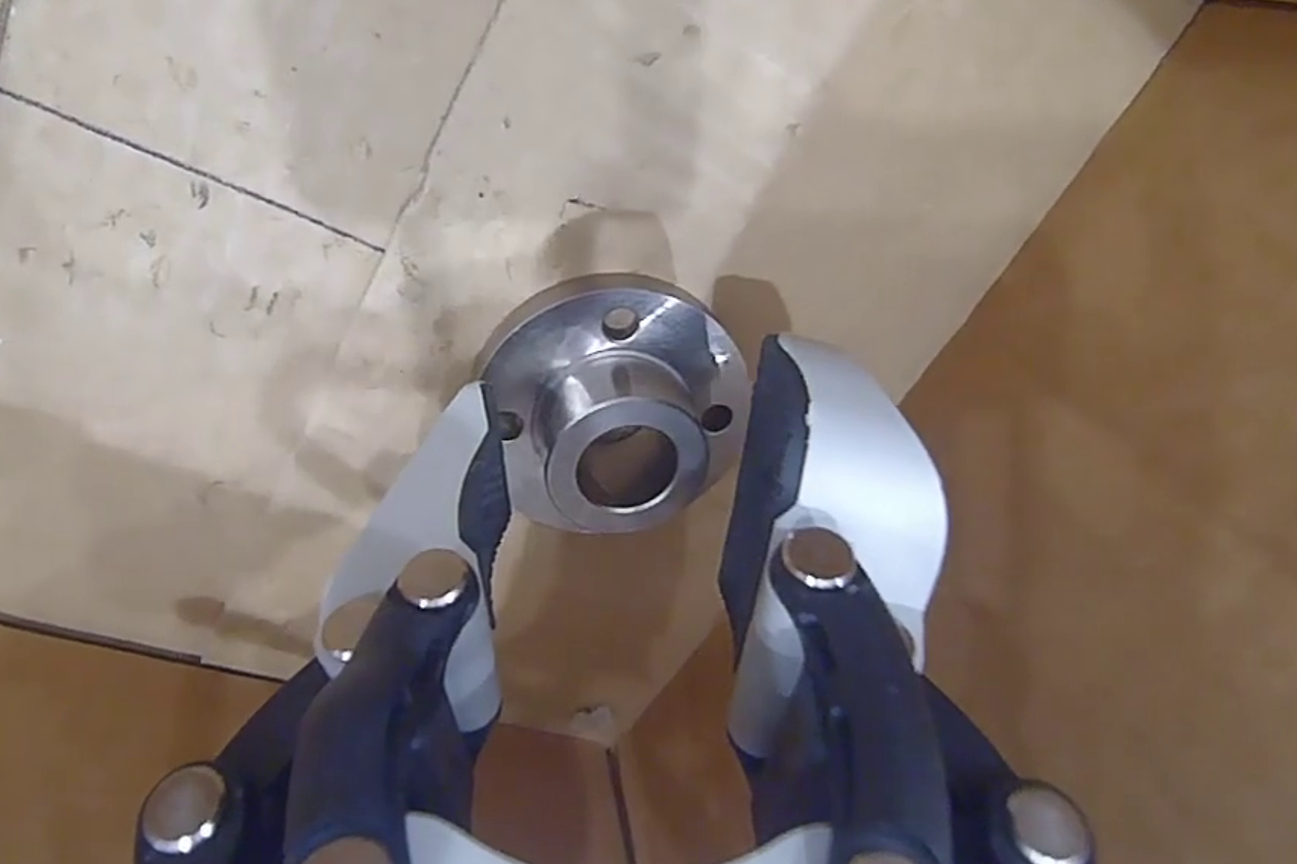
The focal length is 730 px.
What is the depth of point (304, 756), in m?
0.070
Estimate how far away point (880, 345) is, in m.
0.150
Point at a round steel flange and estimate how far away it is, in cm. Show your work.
Location: (618, 387)
Endpoints: (589, 277), (651, 525)
Size in pixels = √((651 − 589)² + (525 − 277)²) = 256 px
True size ≈ 4.6 cm
Depth = focal length × true size / size in pixels = 730 × 4.6 / 256 = 13.1 cm
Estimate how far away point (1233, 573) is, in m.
0.094
